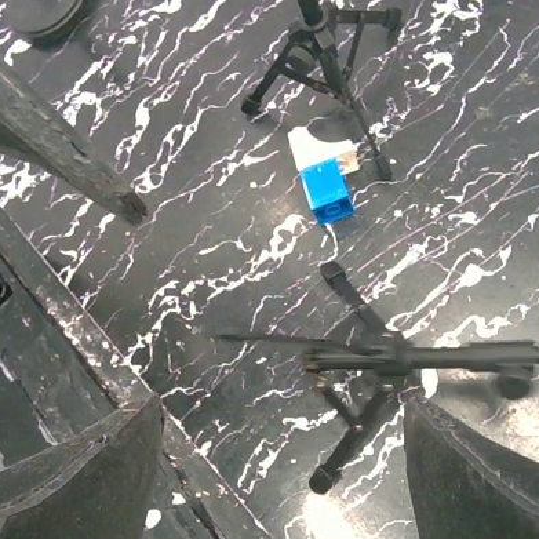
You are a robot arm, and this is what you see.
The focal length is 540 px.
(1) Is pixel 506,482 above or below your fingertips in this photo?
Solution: below
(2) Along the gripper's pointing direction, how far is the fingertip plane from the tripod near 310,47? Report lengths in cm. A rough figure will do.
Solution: 35 cm
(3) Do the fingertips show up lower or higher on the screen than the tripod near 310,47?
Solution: lower
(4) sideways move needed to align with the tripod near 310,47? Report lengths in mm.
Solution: 19 mm to the right
